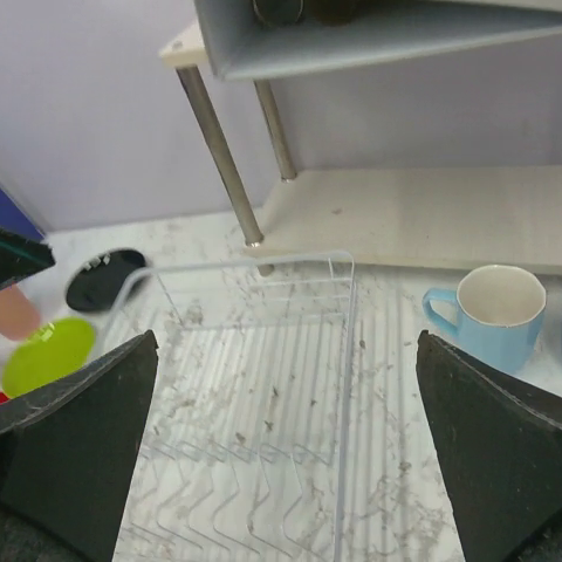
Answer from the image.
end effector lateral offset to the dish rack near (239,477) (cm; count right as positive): -5.5
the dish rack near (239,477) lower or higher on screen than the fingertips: lower
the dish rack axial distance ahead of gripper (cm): 8.4
